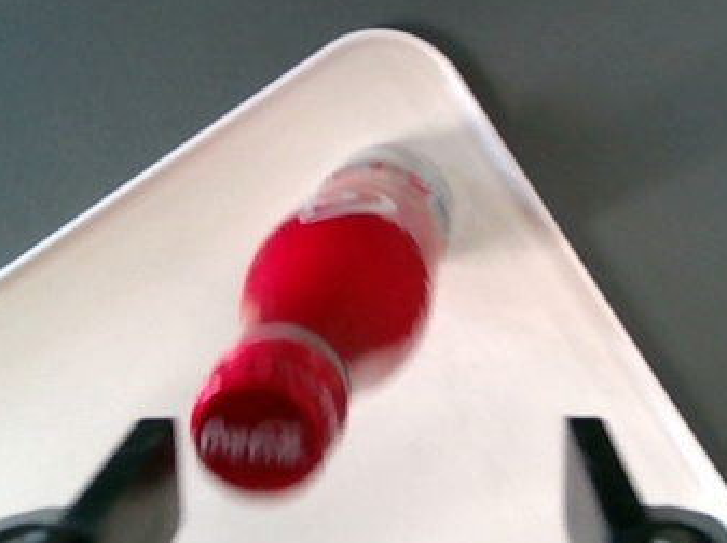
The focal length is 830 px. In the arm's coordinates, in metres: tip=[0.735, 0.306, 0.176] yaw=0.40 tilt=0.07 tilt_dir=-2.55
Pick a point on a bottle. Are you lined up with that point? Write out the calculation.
Bottle: pixel (335, 307)
Going straight down, the gripper lands at: (388, 352)
Offset right in the picture: about -0.012 m
Offset up in the picture: about 0.014 m
Picture right, in the arm's axes = (cos(yaw), sin(yaw)) = (cos(0.40), sin(0.40)) = (0.921, 0.389)
Picture up, in the arm's axes = (-sin(yaw), cos(yaw)) = (-0.389, 0.921)
Move = offset right * picture right + offset up * picture up = -0.012 * (0.921, 0.389) + 0.014 * (-0.389, 0.921) = (-0.016, 0.008) m
Target = tip + move = (0.735, 0.306) + (-0.016, 0.008) = (0.719, 0.314) m
Distance to move = sqrt((-0.016)^2 + 0.008^2) = 0.018 m
Lined up (within 0.02 m)? 0.018 < 0.02, so yes
